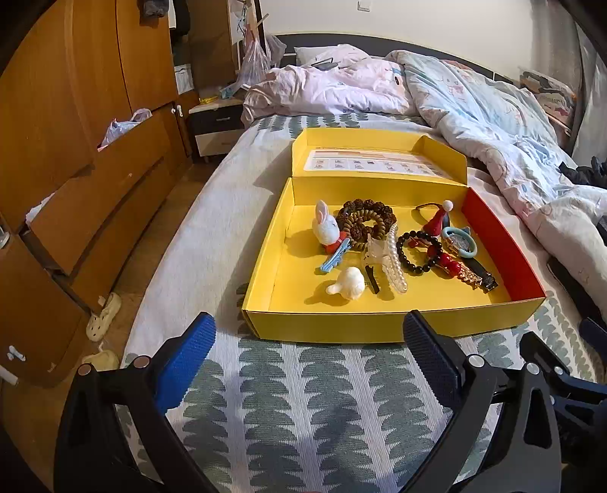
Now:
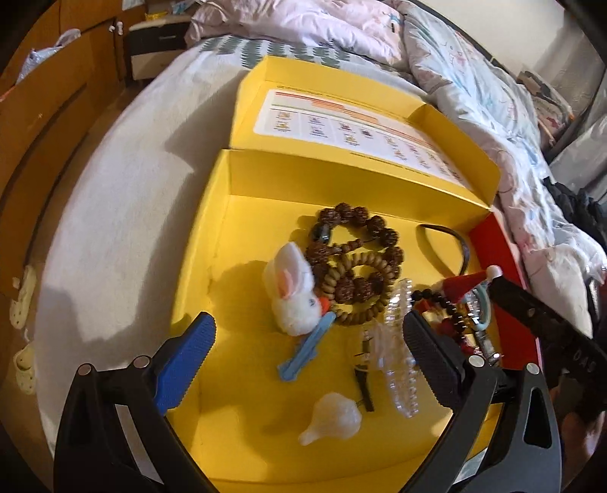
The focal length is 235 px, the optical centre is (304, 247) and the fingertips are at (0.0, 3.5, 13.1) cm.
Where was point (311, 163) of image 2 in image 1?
[336, 179]
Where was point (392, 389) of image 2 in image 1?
[389, 275]
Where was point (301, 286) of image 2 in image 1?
[326, 217]
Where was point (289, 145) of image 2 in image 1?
[323, 173]
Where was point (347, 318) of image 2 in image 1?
[359, 246]
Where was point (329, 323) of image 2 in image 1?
[348, 246]
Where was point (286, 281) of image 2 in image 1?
[320, 215]
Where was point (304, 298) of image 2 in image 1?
[329, 223]
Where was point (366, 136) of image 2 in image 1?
[370, 164]
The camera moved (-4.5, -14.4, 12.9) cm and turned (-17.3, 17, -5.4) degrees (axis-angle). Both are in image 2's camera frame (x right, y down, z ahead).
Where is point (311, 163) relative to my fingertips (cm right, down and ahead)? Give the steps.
Same point in image 1: (336, 179)
Lens distortion: small
Without the rotation = (336, 179) rotated by (17.3, -17, 5.4) degrees = (276, 92)
Shift in y = 92 − 163 = -71 px
Pixels from centre = 92 − 247 = -155 px
Depth = (focal length × move down − pixels from centre × move ahead) ÷ shift = (235 × (-14.4) − (-155) × 12.9) ÷ (-71) = (-3384 − (-1999.5)) ÷ (-71) = -1384.5 ÷ (-71) = 19.5 cm
Right of the camera ≈ 0.5 cm
Down from the camera ≈ -7.2 cm
From the fingertips = (right, down, depth) − fingertips = (0.5, -7.2, 19.5) − (0.0, 3.5, 13.1) = (0.5, -10.7, 6.4) cm
Between the fingers? no
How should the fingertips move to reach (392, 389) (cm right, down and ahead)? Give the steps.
Same point in image 1: (389, 275)
Lens distortion: too large to triangulate
Depth ≈ 13.5 cm
Right of the camera ≈ 6.2 cm
Down from the camera ≈ 10.0 cm
From the fingertips = (right, down, depth) − fingertips = (6.2, 10.0, 13.5) − (0.0, 3.5, 13.1) = (6.2, 6.5, 0.4) cm
Between the fingers? no
